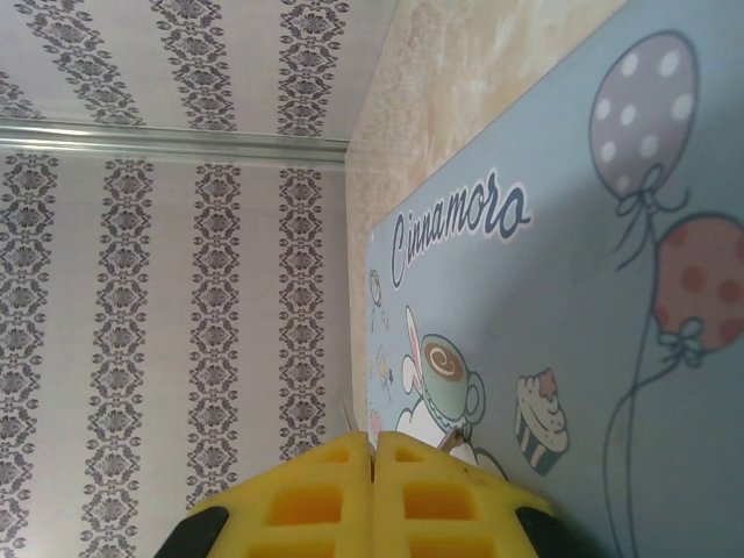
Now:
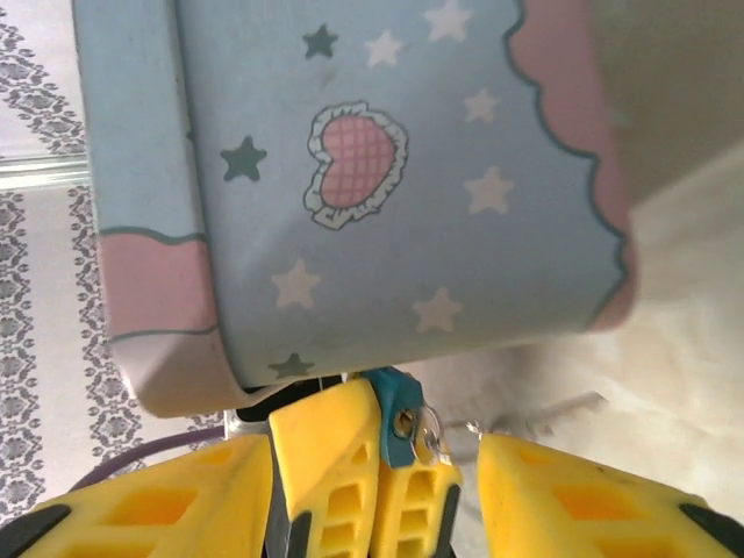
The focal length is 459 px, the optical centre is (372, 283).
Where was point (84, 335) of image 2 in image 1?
[97, 318]
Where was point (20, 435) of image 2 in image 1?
[15, 414]
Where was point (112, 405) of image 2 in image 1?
[115, 397]
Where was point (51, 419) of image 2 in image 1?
[50, 402]
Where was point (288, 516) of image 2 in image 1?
out of view
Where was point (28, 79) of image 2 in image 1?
[82, 44]
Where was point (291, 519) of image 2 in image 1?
out of view
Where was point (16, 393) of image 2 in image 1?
[19, 369]
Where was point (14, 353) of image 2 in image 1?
[23, 327]
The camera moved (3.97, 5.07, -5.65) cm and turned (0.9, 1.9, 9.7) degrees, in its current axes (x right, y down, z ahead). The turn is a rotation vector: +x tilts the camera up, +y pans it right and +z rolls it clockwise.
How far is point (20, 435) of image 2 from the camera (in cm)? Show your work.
In image 1: (15, 414)
Lens distortion: small
With the camera's turn undone = (15, 414) rotated by (-0.9, -1.9, -9.7) degrees = (17, 487)
Disparity in y = 487 − 435 = 52 px
Pixels from centre = 487 − 283 = 204 px
Depth = (focal length × move down − pixels from centre × move ahead) / disparity = (459 × 5.07 − 204 × (-5.65)) / 52 = (2327.13 − (-1152.6)) / 52 = 3479.73 / 52 = 66.9 cm
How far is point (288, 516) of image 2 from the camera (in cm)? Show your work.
In image 1: out of view, so can't triangulate
Depth by eye ≈ 12.1 cm
